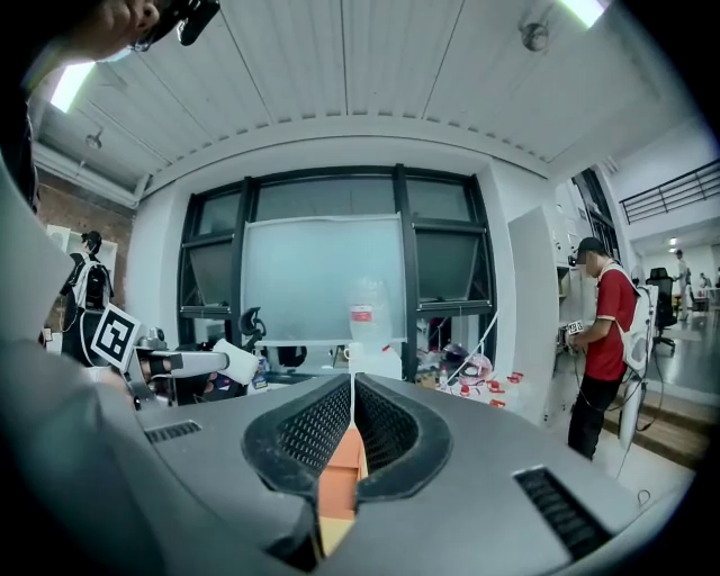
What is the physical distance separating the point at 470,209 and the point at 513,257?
796 millimetres

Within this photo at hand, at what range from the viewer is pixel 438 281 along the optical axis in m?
1.70

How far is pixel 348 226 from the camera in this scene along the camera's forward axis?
1564 millimetres

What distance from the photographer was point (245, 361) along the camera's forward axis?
21.3 cm

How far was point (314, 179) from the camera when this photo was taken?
165.0cm

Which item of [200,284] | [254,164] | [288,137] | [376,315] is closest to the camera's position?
[376,315]

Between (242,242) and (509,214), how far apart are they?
2641 millimetres

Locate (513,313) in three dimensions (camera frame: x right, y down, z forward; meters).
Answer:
(1.398, 0.215, 1.206)

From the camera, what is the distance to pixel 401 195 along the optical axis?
150.3 cm

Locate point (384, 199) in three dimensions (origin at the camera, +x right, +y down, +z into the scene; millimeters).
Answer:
(282, -956, 1679)

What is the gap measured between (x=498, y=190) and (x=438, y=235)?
804 millimetres

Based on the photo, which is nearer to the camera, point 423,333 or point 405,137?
point 405,137

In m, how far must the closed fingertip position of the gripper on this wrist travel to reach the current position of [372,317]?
0.85

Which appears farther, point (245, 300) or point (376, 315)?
point (245, 300)

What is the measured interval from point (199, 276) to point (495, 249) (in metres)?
3.28

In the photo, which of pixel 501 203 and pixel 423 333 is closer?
pixel 501 203

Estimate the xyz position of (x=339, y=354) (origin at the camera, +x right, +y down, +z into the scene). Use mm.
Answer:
(-184, 653, 1625)

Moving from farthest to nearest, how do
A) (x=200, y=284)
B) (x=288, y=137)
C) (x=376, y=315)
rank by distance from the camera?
(x=200, y=284) > (x=288, y=137) > (x=376, y=315)

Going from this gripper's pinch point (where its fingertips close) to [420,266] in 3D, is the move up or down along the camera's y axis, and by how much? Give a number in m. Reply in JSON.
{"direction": "up", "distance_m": 0.285}

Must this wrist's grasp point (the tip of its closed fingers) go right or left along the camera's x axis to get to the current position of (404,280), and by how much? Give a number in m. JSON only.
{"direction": "right", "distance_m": 0.433}

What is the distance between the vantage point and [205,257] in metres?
1.55

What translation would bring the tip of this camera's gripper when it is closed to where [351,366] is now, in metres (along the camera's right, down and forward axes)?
(-0.027, 0.372, 0.786)

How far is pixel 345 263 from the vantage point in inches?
61.03

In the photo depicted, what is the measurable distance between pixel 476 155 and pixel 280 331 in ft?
8.76

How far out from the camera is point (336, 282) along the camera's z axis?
60.68 inches

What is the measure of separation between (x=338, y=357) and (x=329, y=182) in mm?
1846

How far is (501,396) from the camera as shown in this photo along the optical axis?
849mm
